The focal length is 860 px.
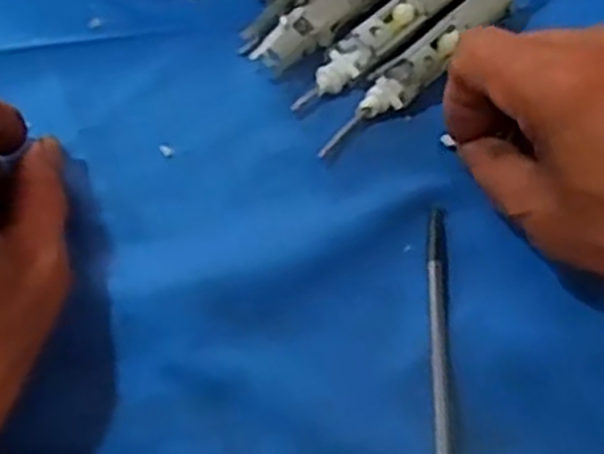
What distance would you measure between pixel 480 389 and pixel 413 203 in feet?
0.26

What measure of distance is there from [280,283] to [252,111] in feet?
0.27

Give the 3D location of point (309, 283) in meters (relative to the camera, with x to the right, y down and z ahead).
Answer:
(0.003, 0.022, 0.329)

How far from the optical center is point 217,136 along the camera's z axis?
1.182ft

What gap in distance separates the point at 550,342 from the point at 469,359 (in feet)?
0.11

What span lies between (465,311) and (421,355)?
0.03 m

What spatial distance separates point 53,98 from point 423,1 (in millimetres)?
168

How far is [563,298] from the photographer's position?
34.1 centimetres

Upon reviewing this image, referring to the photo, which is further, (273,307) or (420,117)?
(420,117)

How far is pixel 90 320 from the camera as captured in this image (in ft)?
1.01

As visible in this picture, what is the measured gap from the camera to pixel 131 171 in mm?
347

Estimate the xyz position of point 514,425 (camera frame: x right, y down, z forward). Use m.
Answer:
(0.076, 0.071, 0.316)

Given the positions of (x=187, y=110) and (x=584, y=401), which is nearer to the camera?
(x=584, y=401)

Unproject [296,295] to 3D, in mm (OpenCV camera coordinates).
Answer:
(-2, 26, 326)

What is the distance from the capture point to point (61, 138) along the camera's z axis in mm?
350

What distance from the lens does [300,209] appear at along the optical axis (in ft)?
1.14

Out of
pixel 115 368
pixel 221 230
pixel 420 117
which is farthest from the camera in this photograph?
pixel 420 117

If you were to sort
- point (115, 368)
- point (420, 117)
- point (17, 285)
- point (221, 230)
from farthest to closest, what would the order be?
point (420, 117), point (221, 230), point (115, 368), point (17, 285)

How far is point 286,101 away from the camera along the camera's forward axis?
1.215ft

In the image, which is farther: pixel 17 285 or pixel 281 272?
pixel 281 272

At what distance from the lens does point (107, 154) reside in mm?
349

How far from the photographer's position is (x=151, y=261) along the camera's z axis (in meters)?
0.33

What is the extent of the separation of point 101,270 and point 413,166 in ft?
0.44
